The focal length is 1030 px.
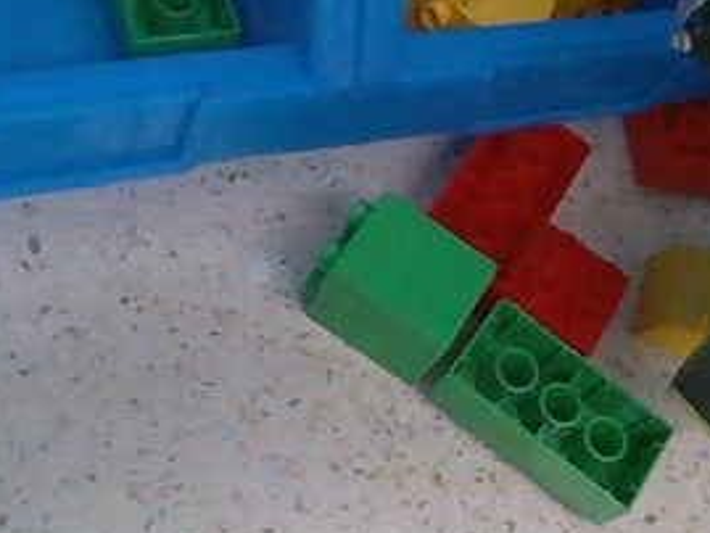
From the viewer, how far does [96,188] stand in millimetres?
303

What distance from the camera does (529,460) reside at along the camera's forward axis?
289 millimetres

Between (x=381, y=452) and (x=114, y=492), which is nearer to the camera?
(x=114, y=492)

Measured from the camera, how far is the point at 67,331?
28.2cm

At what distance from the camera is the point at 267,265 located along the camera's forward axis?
30.6 cm

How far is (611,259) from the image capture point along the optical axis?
1.113 feet

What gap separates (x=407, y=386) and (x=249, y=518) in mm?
61

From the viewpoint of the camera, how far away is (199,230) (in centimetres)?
30.6

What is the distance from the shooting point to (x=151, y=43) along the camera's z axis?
0.968ft

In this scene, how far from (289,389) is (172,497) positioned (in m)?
0.04

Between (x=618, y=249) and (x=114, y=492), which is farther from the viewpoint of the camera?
(x=618, y=249)

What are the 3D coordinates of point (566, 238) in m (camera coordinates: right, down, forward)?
(0.064, -0.008, 0.313)

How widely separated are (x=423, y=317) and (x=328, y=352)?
0.04 m

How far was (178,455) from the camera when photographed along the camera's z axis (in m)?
0.28

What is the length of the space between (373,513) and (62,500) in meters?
0.08

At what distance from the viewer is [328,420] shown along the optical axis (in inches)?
11.39

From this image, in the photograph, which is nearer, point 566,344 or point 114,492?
point 114,492

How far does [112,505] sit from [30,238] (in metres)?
0.08

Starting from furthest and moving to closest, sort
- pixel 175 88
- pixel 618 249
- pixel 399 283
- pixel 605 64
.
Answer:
pixel 618 249
pixel 605 64
pixel 399 283
pixel 175 88

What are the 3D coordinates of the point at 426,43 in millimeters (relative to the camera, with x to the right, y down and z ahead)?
(19, -60, 283)

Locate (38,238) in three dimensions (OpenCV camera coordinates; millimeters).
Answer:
(-88, -7, 292)

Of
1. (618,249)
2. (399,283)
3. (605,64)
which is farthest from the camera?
(618,249)

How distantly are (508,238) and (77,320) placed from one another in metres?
0.13
